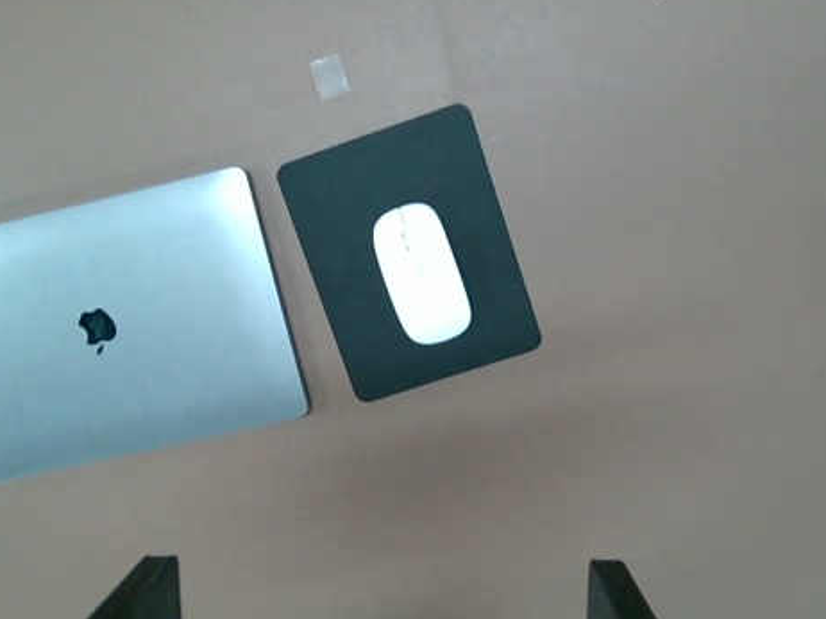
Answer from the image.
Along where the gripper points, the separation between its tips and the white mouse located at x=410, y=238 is 40.4 cm.
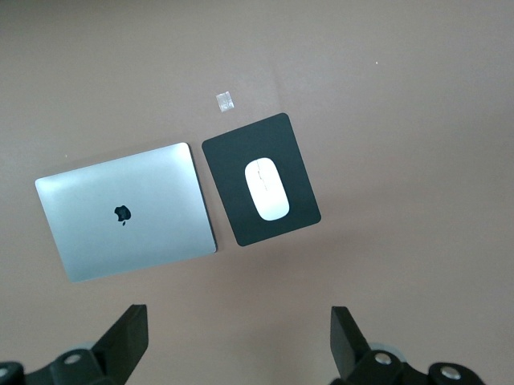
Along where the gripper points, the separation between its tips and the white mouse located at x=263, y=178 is 40.3 cm.
